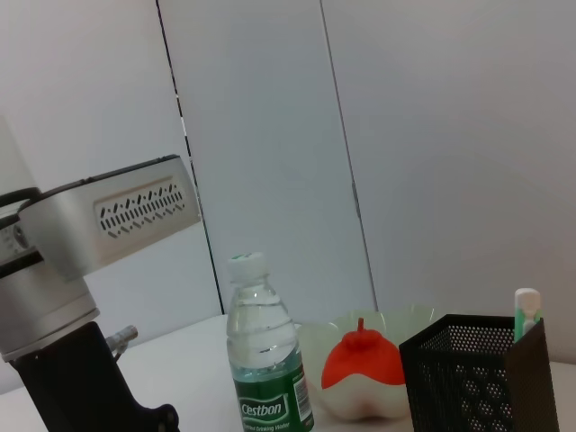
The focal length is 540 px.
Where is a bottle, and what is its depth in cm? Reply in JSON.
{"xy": [265, 355], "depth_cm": 43.5}
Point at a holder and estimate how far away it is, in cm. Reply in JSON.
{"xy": [472, 380], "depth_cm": 33.6}
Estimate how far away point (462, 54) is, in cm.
55.5
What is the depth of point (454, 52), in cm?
56.0
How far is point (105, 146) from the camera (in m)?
0.921
